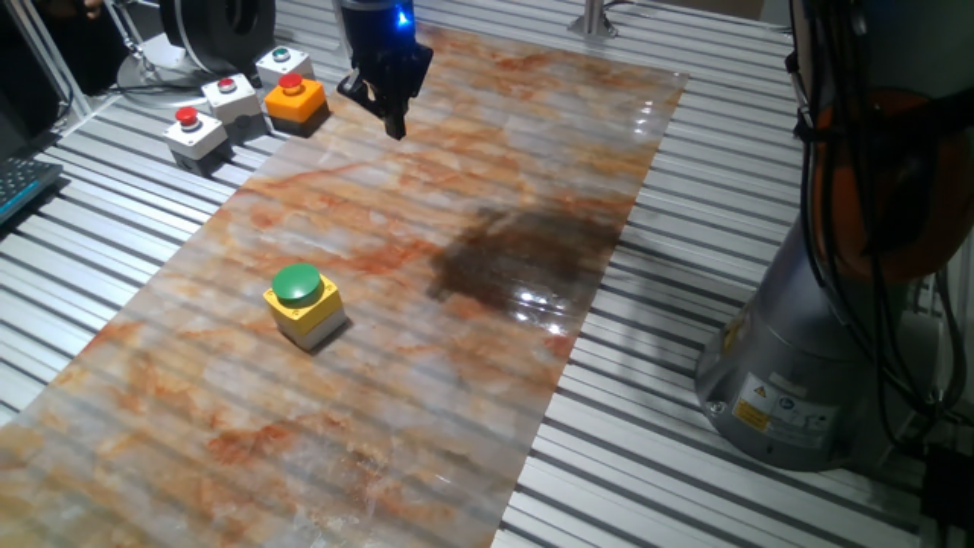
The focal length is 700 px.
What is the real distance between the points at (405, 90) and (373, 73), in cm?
5.6
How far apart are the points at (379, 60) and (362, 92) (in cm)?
3.8
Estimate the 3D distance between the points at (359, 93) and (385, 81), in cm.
3.4
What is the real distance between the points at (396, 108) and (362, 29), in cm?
11.2
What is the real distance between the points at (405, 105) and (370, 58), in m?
0.085
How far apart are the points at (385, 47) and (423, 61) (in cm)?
8.6
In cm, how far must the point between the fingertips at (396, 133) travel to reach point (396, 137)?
1.4
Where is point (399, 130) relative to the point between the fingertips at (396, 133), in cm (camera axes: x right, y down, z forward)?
0.6, -0.1, -1.5
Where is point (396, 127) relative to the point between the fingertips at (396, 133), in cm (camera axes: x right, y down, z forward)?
0.3, -0.2, -2.3
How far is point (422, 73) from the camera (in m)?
0.808
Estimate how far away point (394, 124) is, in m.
0.816
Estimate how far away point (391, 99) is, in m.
0.791
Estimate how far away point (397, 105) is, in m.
0.816
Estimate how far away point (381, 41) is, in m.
0.717
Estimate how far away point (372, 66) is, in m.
0.745
